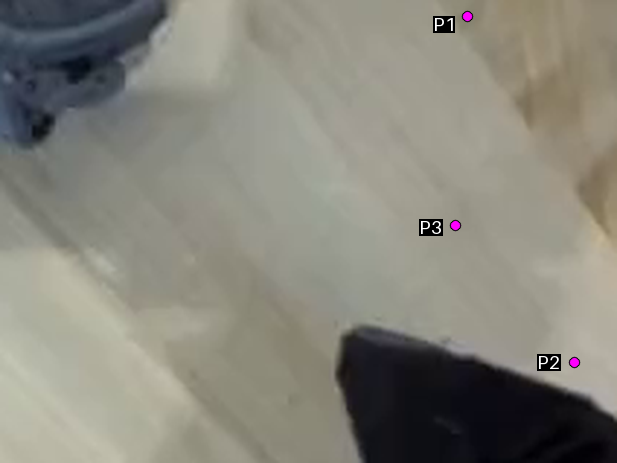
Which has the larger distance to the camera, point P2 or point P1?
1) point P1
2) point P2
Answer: 2) point P2
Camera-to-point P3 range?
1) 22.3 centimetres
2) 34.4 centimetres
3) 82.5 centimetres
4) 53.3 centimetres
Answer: 2) 34.4 centimetres
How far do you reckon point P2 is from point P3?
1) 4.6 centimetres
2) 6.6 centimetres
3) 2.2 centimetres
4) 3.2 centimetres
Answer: 2) 6.6 centimetres
